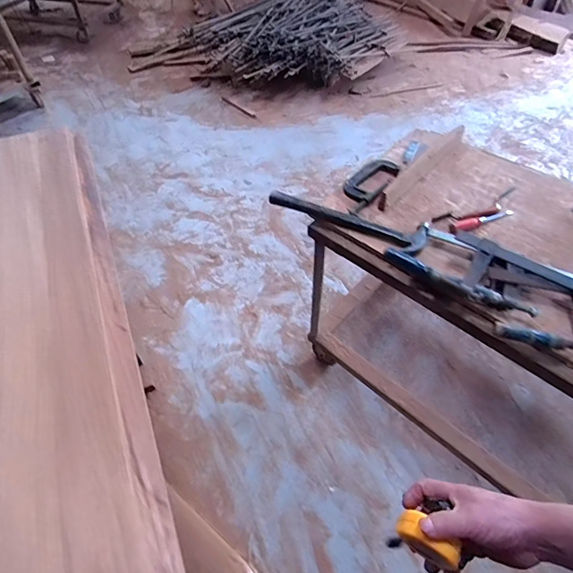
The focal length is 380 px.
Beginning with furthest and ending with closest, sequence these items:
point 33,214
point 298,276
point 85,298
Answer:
point 298,276
point 33,214
point 85,298

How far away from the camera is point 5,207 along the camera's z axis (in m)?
0.883

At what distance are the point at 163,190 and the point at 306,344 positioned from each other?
51.03 inches

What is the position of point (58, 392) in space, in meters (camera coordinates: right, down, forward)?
(-0.362, 0.166, 0.619)

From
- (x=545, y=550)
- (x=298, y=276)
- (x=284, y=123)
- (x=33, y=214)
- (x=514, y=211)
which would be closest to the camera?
(x=545, y=550)

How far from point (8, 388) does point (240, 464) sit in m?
0.866

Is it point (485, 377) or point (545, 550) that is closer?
point (545, 550)

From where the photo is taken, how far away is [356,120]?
2572 millimetres

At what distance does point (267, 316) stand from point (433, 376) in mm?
696

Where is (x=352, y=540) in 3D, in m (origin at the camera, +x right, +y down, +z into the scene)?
(0.196, 0.745, 1.172)

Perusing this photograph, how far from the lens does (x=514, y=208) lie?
975 millimetres

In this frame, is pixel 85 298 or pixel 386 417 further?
pixel 386 417

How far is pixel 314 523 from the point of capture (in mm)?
1203

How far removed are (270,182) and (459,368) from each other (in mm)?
1383

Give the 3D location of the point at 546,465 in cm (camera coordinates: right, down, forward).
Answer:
(84.0, 57.5, 126.8)

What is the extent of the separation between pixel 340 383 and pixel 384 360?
0.672ft

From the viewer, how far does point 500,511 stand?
1.339ft

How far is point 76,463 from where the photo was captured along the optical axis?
56.0 cm

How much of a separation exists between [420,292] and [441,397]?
0.745 m

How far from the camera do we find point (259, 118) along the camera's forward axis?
260.3 centimetres

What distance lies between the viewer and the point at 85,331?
69.2cm

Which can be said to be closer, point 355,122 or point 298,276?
point 298,276

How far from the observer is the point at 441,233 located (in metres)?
0.902
